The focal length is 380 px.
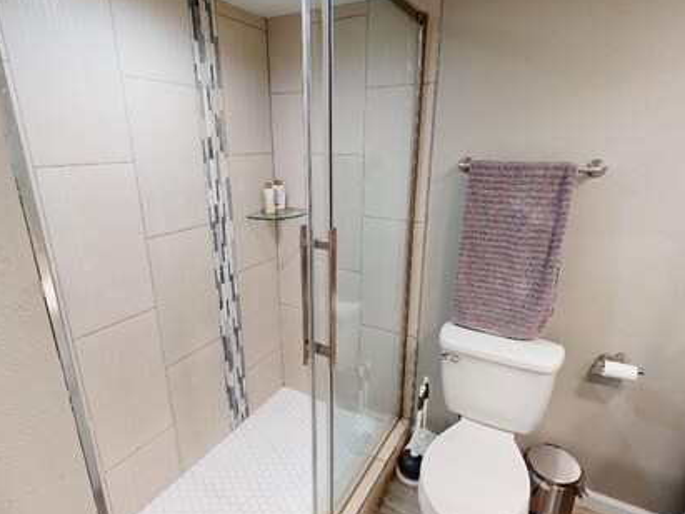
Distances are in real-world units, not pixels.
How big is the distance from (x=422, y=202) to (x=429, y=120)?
33 centimetres

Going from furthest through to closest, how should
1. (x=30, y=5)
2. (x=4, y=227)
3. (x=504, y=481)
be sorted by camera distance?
(x=504, y=481) > (x=30, y=5) > (x=4, y=227)

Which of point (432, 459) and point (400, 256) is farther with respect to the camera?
point (400, 256)

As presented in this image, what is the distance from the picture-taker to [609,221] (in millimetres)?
1361

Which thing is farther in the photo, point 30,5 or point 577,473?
point 577,473

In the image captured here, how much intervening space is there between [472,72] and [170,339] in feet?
5.24

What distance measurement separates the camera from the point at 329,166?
1.07 metres

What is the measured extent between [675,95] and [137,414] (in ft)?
7.09

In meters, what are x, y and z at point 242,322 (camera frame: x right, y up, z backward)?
(-0.52, -0.34, -1.96)

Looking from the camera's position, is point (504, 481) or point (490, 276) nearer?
point (504, 481)

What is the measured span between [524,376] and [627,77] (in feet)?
3.45

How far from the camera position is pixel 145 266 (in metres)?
1.46

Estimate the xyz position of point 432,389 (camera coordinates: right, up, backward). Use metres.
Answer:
(0.43, -0.64, -1.85)

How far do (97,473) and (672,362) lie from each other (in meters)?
1.72

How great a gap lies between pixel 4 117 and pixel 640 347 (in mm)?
1803

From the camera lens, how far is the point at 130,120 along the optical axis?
4.39 feet

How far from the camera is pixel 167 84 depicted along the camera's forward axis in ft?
4.73

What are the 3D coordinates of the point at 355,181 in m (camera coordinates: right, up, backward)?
(0.05, 0.27, -1.39)

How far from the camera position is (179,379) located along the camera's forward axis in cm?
165

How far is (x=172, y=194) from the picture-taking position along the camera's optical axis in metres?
1.52

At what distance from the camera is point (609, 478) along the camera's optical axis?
155 centimetres

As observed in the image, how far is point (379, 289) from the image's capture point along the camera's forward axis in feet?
5.53

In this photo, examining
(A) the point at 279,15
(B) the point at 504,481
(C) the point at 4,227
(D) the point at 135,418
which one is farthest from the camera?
(A) the point at 279,15
